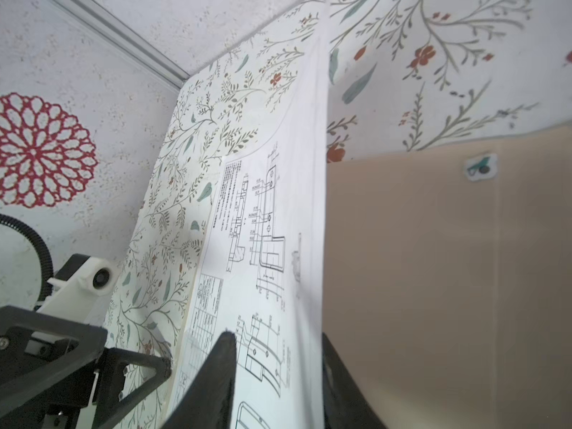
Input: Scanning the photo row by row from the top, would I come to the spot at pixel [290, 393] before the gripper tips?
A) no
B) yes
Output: A)
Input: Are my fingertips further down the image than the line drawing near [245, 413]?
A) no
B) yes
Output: A)
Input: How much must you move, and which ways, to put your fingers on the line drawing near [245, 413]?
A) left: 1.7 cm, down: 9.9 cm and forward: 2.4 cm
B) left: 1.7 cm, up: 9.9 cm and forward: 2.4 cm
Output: A)
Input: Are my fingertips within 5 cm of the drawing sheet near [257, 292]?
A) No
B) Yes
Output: A)
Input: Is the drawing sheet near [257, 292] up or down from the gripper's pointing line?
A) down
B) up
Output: A)
